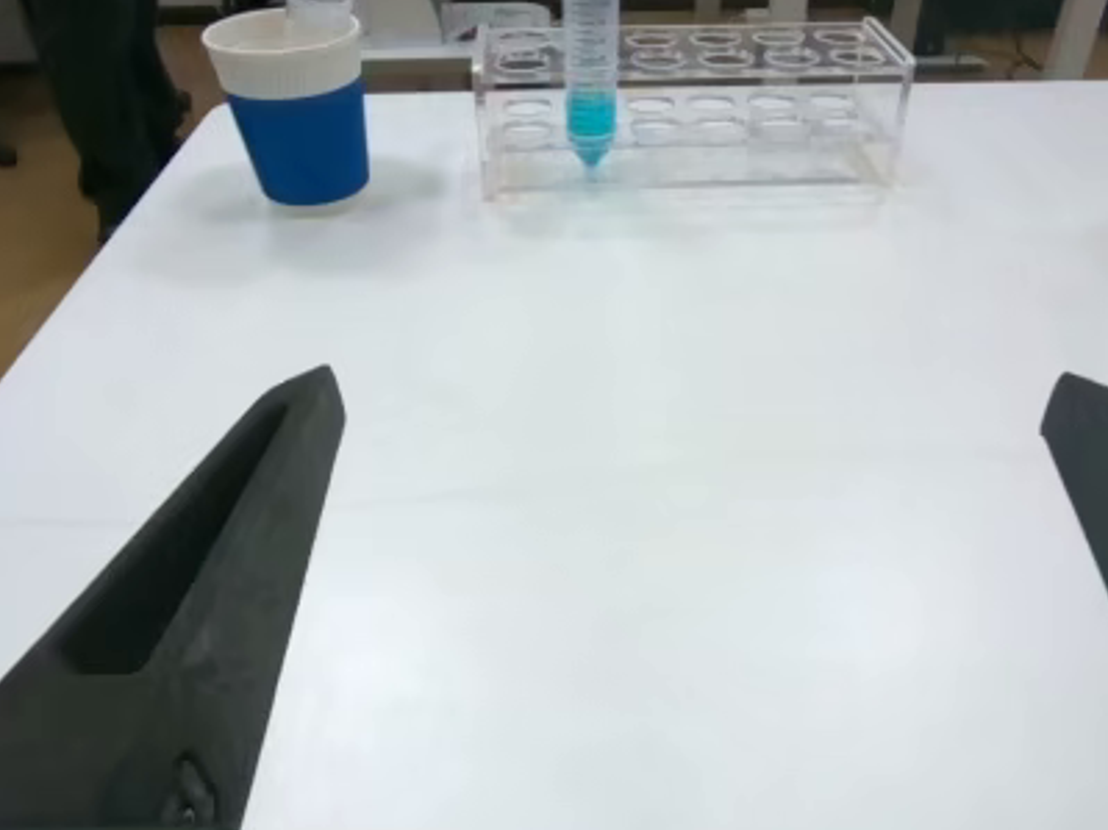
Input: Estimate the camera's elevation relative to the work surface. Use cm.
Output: The lens's height over the work surface is 23.6 centimetres.
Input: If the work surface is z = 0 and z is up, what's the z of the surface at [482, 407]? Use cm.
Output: Measured up from the work surface, the surface at [482, 407] is at 0.0 centimetres.
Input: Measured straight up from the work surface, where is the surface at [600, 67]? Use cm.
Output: Relative to the work surface, the height of the surface at [600, 67] is 6.9 centimetres.
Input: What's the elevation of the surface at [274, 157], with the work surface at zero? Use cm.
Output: Relative to the work surface, the height of the surface at [274, 157] is 3.4 centimetres.
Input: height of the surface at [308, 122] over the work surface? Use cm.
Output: Measured up from the work surface, the surface at [308, 122] is at 5.3 centimetres.
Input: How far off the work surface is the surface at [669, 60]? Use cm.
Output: The surface at [669, 60] is 5.3 centimetres above the work surface.
